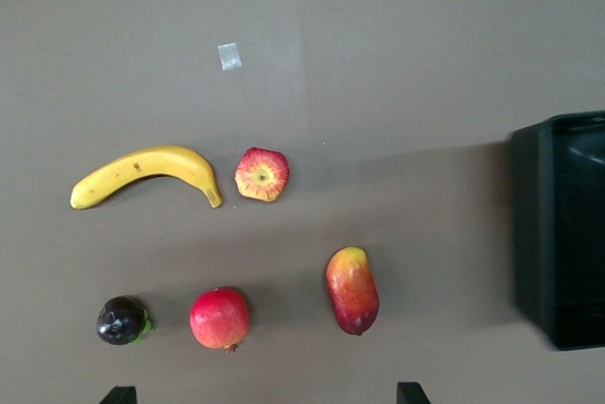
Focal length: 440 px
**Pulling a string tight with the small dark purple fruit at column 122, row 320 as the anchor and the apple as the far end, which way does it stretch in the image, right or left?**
right

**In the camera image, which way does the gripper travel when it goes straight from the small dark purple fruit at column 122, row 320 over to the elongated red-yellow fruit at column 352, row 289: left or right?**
right

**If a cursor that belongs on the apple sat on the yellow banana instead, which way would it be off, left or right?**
left

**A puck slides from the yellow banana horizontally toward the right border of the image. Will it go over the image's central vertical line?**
yes

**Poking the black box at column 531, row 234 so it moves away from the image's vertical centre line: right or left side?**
left

